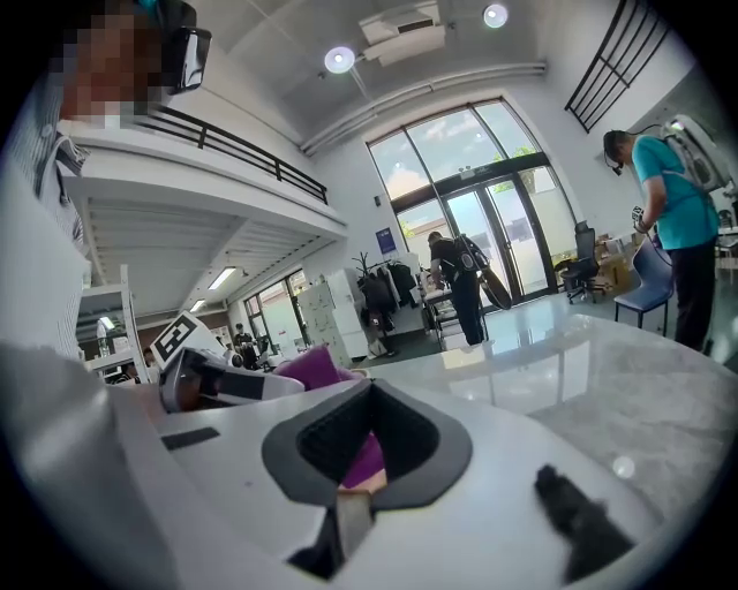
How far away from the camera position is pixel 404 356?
8.515 ft

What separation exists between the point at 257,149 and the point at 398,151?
2884mm

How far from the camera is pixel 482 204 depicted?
2.856 metres

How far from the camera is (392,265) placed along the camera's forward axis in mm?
3088

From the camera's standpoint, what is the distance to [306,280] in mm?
4115

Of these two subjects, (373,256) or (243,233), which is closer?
(243,233)

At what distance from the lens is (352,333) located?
3227mm

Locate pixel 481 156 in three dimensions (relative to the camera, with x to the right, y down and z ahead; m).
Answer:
(2.268, -2.902, 2.702)

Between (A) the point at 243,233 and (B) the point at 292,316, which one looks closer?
(A) the point at 243,233

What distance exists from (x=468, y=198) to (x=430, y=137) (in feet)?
5.613

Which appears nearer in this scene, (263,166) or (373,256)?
(263,166)

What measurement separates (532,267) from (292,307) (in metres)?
5.827

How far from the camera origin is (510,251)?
274.8cm

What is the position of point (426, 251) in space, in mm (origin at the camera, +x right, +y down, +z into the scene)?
(1073, -871, 3356)

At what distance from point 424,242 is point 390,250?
2.422 ft

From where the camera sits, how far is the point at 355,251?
355.7 cm

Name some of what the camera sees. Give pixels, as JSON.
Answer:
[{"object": "cloth", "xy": [313, 370]}]

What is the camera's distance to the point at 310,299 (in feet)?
11.756
